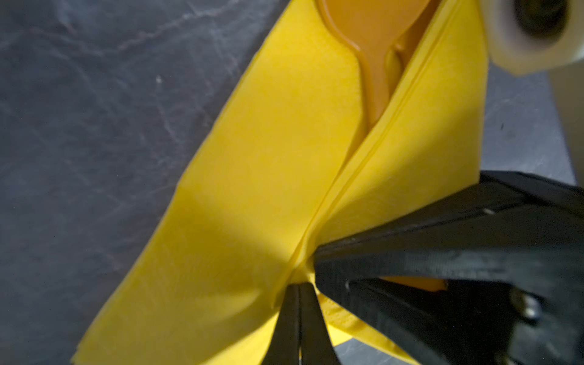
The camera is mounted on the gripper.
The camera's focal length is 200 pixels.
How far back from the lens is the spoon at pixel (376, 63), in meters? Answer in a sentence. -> The z-distance from the camera to the spoon at pixel (376, 63) is 0.069 meters.
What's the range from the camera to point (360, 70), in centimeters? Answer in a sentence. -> Measured from the camera, point (360, 70) is 7.1 centimeters away.
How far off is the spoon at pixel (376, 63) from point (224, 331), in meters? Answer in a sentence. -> Measured in 3D, the distance from point (224, 331) to the spoon at pixel (376, 63) is 0.110 meters.
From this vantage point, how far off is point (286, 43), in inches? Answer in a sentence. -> Along the camera's viewing axis, point (286, 43) is 2.5 inches out.
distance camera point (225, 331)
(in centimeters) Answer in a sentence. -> Point (225, 331) has a depth from the camera of 8.3 centimeters.
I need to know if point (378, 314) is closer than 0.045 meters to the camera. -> no
